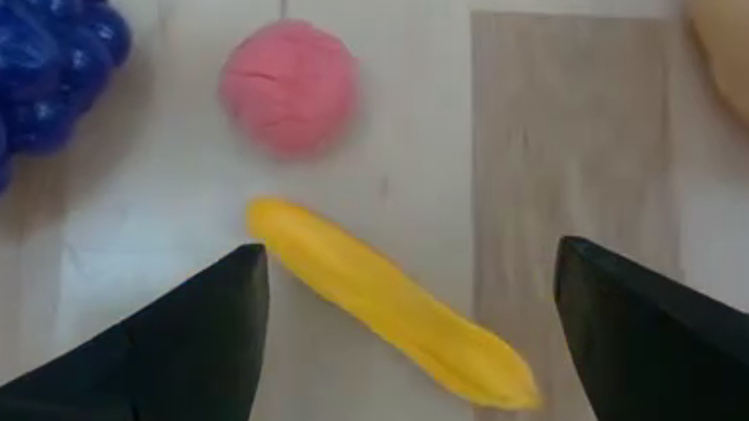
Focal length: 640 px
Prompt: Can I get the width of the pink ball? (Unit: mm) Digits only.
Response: 27

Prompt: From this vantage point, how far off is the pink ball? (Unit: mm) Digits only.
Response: 122

